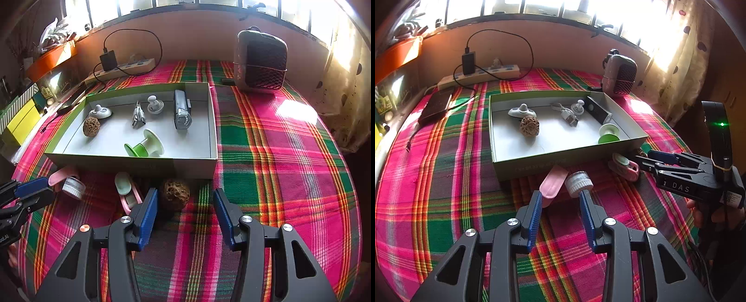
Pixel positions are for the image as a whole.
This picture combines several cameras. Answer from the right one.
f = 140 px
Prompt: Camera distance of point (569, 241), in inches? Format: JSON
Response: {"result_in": 4.9}

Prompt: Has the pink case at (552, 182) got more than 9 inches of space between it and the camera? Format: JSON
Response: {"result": false}

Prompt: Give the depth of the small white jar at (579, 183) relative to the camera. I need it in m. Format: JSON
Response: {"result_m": 0.140}

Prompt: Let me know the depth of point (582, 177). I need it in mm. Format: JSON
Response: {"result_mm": 145}

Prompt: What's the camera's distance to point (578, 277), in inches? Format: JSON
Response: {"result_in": 3.9}

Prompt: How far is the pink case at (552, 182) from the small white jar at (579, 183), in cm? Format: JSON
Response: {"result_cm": 2.6}

